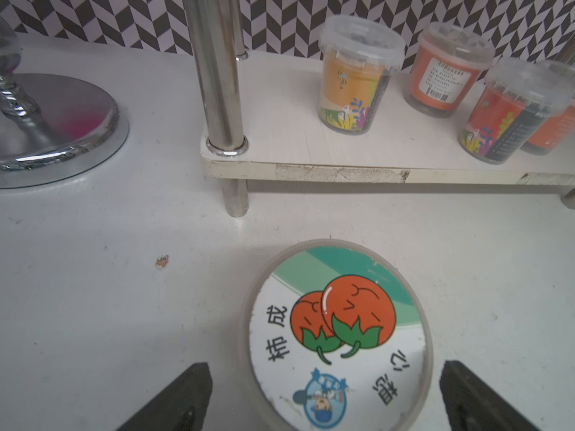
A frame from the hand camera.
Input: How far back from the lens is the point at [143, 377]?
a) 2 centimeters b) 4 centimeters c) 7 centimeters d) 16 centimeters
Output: d)
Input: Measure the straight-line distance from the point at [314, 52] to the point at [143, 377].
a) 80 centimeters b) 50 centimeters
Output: b)
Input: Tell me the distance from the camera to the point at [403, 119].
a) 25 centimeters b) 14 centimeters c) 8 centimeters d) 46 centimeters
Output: a)
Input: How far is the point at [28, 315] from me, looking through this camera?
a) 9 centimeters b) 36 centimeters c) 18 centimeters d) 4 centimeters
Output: c)
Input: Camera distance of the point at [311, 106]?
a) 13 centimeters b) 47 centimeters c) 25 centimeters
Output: c)
